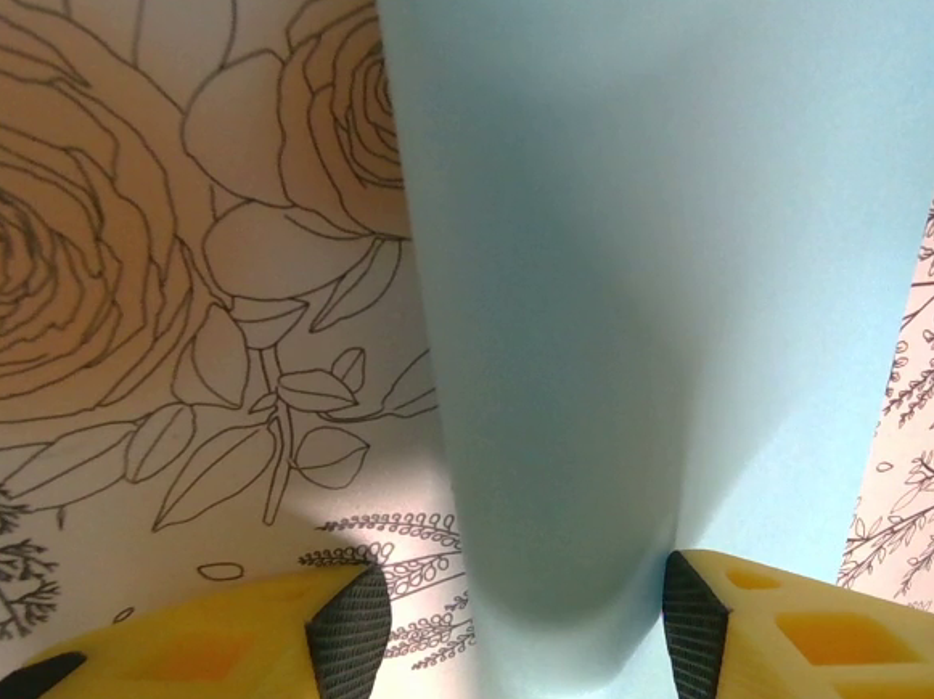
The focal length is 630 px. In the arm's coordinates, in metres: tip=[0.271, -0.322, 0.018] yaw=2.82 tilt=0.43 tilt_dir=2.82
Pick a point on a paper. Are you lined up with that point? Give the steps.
Paper: pixel (213, 397)
Going straight down, the gripper lands at: (508, 564)
Gap right in the image ≈ -0.034 m
Gap up in the image ≈ 0.037 m
Image right, in the arm's axes = (cos(yaw), sin(yaw)) = (cos(2.82), sin(2.82)) = (-0.949, 0.316)
Image up, in the arm's axes = (-sin(yaw), cos(yaw)) = (-0.316, -0.949)
Move = gap right * image right + gap up * image up = -0.034 * (-0.949, 0.316) + 0.037 * (-0.316, -0.949) = (0.021, -0.046) m
New position = tip + move = (0.271, -0.322) + (0.021, -0.046) = (0.292, -0.368) m
Length of the move = sqrt(0.021^2 + (-0.046)^2) = 0.051 m
Lined up (within 0.02 m)? 0.051 >= 0.02, so no
